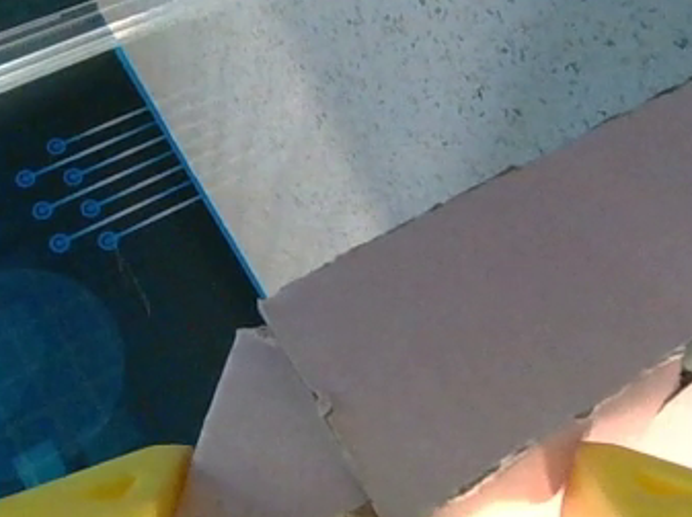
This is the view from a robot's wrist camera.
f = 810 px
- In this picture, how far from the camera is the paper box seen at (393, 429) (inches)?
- The scene depth at the paper box is 3.3 inches.
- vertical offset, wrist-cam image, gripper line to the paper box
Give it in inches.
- The TCP, moving up or down in the tool frame to center on the paper box, needs to go 0.5 inches up.
